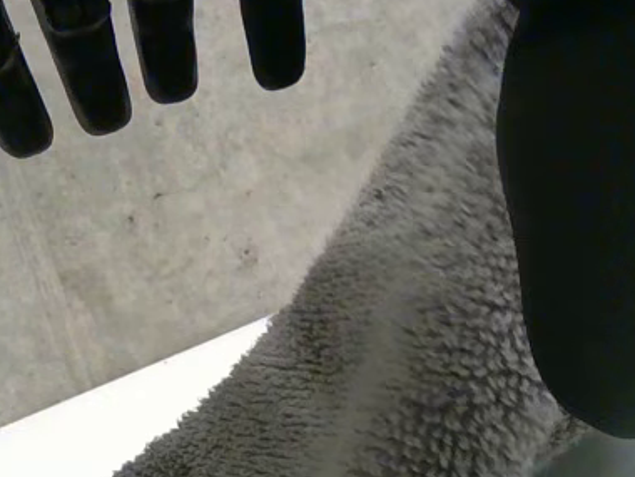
The z-distance from the camera to the spot at column 119, row 245 is 67.4 centimetres.
Seen from the camera, the spot at column 67, row 472 lies at a depth of 43.2 centimetres.
The depth of the spot at column 134, row 91 is 69.4 centimetres.
From the camera's viewpoint, the farther of the spot at column 216, row 161 and the spot at column 9, row 251 is the spot at column 216, row 161.
Seen from the camera, the spot at column 271, row 273 lies at a depth of 75.5 centimetres.
The actual distance between the spot at column 271, row 273 and the spot at column 9, row 251 is close to 28.2 centimetres.
Judging by eye, the spot at column 116, row 236 is 67.3 centimetres from the camera.
